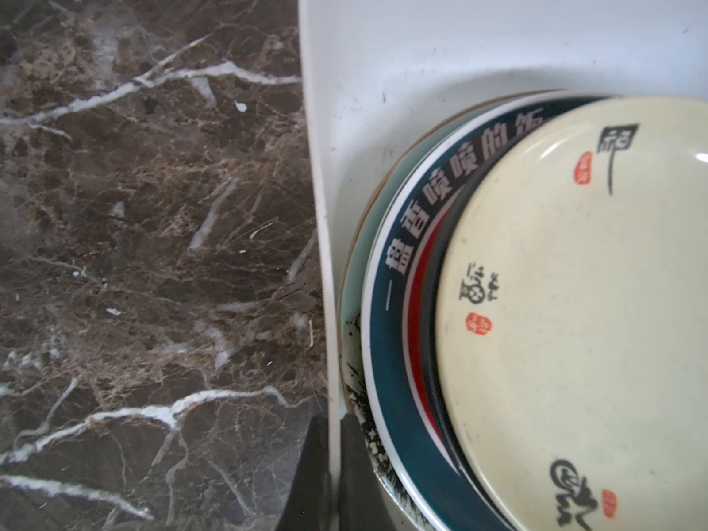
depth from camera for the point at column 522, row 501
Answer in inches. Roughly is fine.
About 4 inches.
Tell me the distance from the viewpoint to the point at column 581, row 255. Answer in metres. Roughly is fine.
About 0.12 metres from the camera.
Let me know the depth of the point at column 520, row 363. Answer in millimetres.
About 114 millimetres from the camera.
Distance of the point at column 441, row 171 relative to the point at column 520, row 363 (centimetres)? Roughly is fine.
approx 7 centimetres
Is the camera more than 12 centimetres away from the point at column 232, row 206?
yes
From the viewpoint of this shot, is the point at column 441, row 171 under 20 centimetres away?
yes
